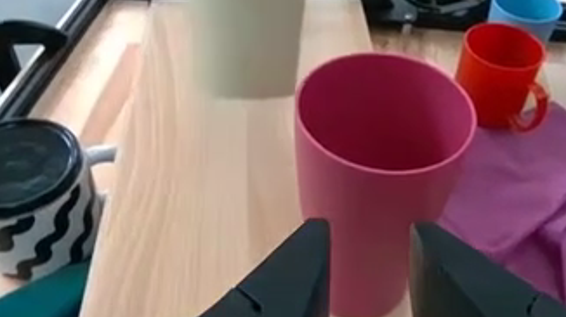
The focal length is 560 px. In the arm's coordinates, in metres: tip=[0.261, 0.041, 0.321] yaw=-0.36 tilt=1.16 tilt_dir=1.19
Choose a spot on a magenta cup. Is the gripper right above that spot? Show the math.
Magenta cup: pixel (379, 181)
Where the gripper would land: below the image
Offset right in the image ≈ 0.013 m
Offset up in the image ≈ 0.083 m
Image right, in the arm's axes = (cos(yaw), sin(yaw)) = (cos(-0.36), sin(-0.36)) = (0.936, -0.352)
Image up, in the arm's axes = (-sin(yaw), cos(yaw)) = (0.352, 0.936)
Move = offset right × image right + offset up × image up = 0.013 × (0.936, -0.352) + 0.083 × (0.352, 0.936) = (0.041, 0.073) m
Goal = tip + move = (0.261, 0.041) + (0.041, 0.073) = (0.302, 0.114) m
Distance to move = √(0.041² + 0.073²) = 0.084 m
Lined up (within 0.02 m)? 0.084 ≥ 0.02, so no
